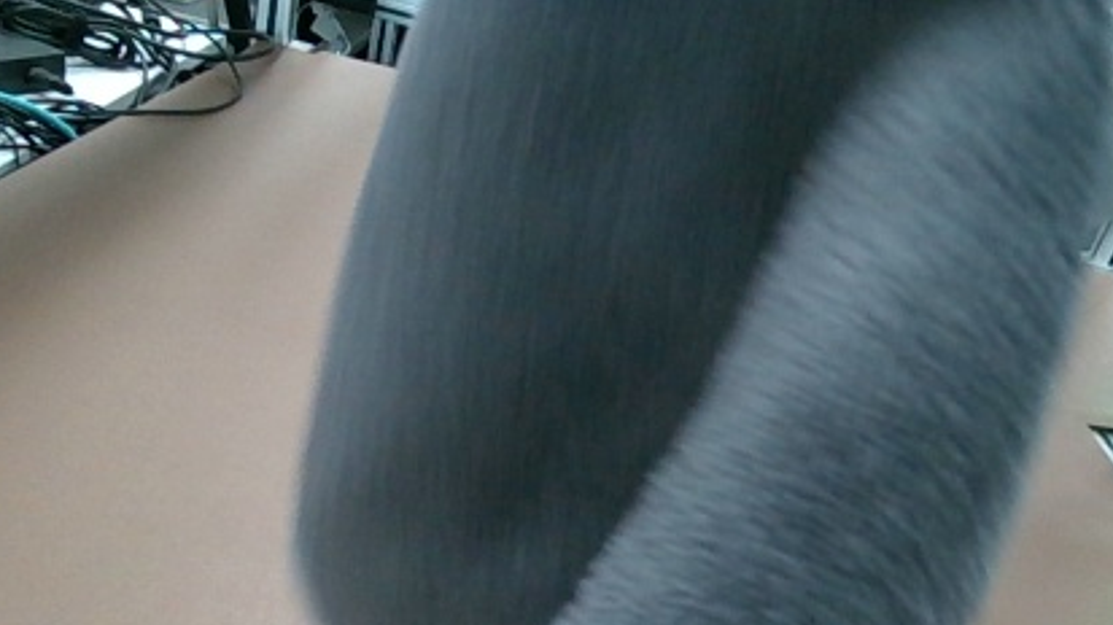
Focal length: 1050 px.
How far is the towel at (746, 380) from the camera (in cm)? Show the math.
True size ~ 8.9 cm
Endpoints: (343, 265), (1025, 460)
Size in the image = sqrt((1025 - 343)**2 + (460 - 265)**2) = 709 px
Distance from the camera = focal length * true size / size in the image = 1050 * 8.9 / 709 = 13.2 cm
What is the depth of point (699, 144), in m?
0.125
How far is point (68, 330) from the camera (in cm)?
65.0
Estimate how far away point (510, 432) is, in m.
0.140
